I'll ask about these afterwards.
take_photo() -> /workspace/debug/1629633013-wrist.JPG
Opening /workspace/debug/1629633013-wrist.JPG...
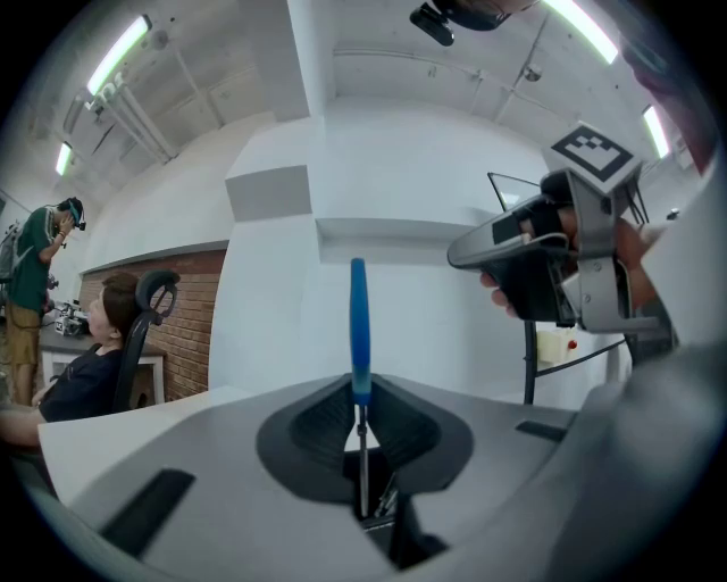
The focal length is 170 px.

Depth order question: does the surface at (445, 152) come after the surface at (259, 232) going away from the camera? Yes.
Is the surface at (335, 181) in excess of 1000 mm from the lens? No.
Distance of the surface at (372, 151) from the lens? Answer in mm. ~837 mm.
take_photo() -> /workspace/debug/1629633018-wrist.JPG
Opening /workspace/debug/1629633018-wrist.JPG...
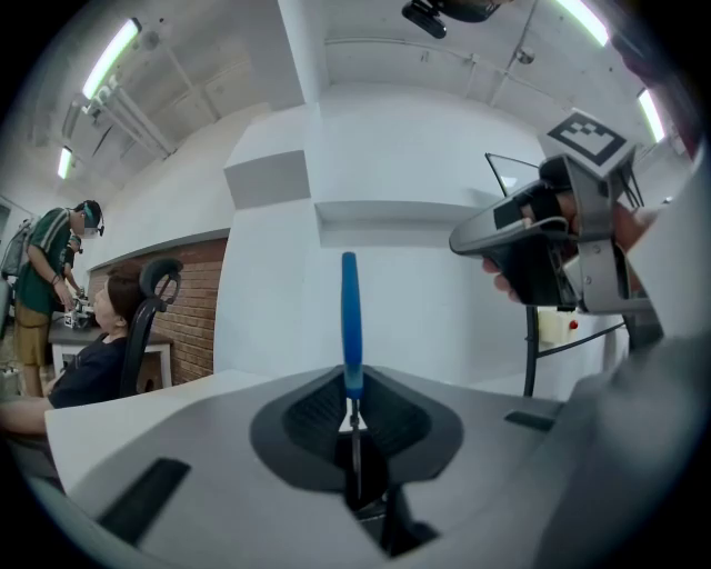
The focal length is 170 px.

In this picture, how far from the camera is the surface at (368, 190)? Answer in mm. ~688 mm.
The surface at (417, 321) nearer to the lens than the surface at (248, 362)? No.
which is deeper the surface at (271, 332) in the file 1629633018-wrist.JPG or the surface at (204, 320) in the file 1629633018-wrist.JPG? The surface at (204, 320) in the file 1629633018-wrist.JPG.
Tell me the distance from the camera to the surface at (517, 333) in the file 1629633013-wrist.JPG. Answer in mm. ~727 mm.
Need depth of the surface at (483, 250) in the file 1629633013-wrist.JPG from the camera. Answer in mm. ~127 mm.
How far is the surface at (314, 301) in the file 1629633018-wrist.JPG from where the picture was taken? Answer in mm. ~677 mm.
